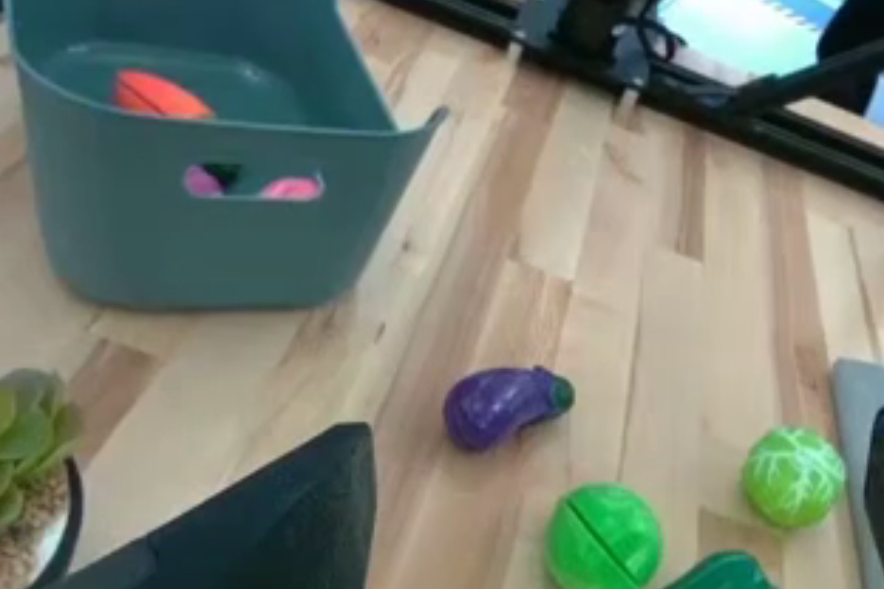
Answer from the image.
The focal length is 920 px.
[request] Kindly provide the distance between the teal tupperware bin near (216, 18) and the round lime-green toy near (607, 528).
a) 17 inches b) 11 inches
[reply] a
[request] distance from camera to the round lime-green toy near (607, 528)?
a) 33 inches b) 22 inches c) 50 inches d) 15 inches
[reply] d
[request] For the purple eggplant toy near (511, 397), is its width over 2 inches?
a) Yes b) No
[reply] b
